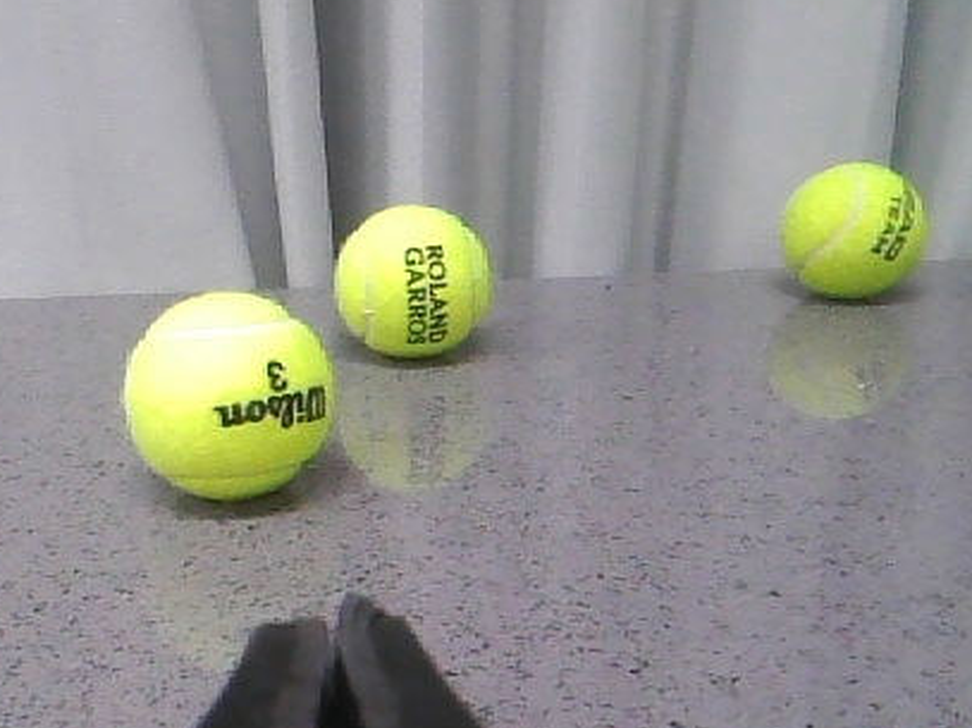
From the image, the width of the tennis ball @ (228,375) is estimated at 66 mm.
